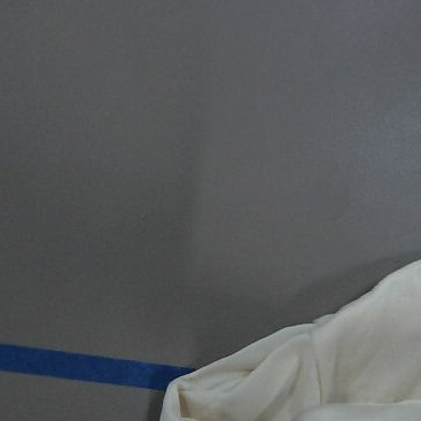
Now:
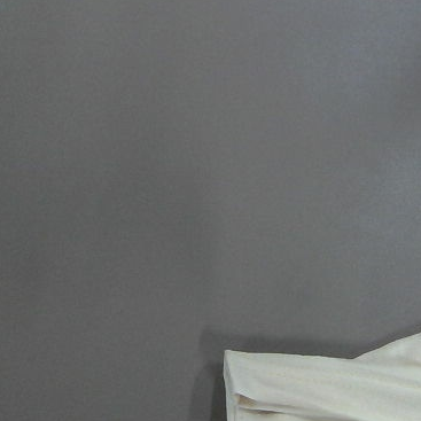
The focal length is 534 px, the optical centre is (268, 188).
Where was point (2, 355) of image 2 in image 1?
[19, 261]
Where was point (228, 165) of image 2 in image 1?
[257, 62]
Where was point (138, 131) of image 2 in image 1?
[157, 24]
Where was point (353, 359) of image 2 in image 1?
[399, 269]
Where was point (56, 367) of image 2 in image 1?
[78, 275]
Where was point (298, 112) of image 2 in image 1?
[332, 6]
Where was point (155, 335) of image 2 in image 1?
[184, 242]
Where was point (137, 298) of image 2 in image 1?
[163, 203]
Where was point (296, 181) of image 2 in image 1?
[332, 80]
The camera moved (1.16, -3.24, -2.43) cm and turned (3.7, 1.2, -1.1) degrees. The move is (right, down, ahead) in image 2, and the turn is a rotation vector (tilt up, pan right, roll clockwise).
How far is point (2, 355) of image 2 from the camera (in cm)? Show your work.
In image 1: (19, 261)
Lens distortion: small
Corrected for the turn = (19, 261) rotated by (-3.7, -1.2, 1.1) degrees = (1, 292)
Parallax in y = 292 - 355 = -63 px
Pixels from centre = 292 - 188 = 104 px
Depth = (focal length * move down - pixels from centre * move ahead) / parallax = (534 * (-3.24) - 104 * (-2.43)) / (-63) = (-1730.16 - (-252.72)) / (-63) = -1477.44 / (-63) = 23.5 cm
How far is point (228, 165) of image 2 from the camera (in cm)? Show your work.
In image 1: (257, 62)
Lens distortion: small
Corrected for the turn = (257, 62) rotated by (-3.7, -1.2, 1.1) degrees = (248, 98)
Parallax in y = 98 - 165 = -67 px
Pixels from centre = 98 - 188 = -90 px
Depth = (focal length * move down - pixels from centre * move ahead) / parallax = (534 * (-3.24) - (-90) * (-2.43)) / (-67) = (-1730.16 - 218.7) / (-67) = -1948.86 / (-67) = 29.1 cm
